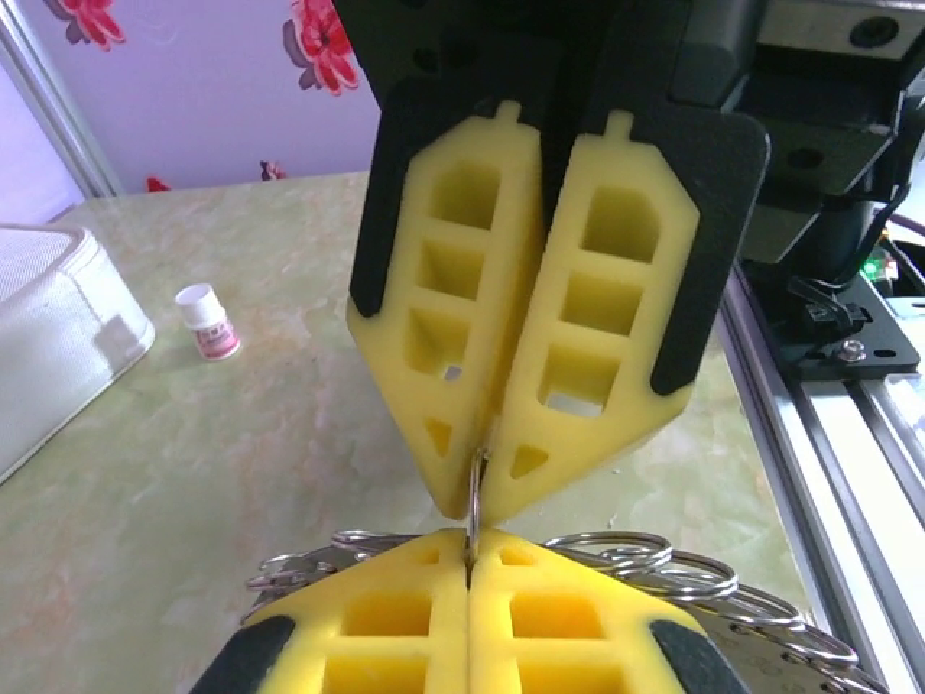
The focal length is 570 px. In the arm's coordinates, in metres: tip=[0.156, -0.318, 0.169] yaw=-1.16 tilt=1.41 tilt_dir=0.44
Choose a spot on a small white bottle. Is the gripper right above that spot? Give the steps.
Small white bottle: at (204, 314)
Going straight down, the gripper lands at: (469, 524)
Offset right in the image: about -0.205 m
Offset up in the image: about 0.260 m
Image right, in the arm's axes = (cos(yaw), sin(yaw)) = (cos(-1.16), sin(-1.16)) = (0.399, -0.917)
Image up, in the arm's axes = (-sin(yaw), cos(yaw)) = (0.917, 0.399)
Move = offset right * image right + offset up * image up = -0.205 * (0.399, -0.917) + 0.260 * (0.917, 0.399) = (0.157, 0.292) m
New position = tip + move = (0.156, -0.318) + (0.157, 0.292) = (0.313, -0.026) m
Distance to move = sqrt(0.157^2 + 0.292^2) = 0.332 m
Lined up (within 0.02 m)? 0.332 >= 0.02, so no
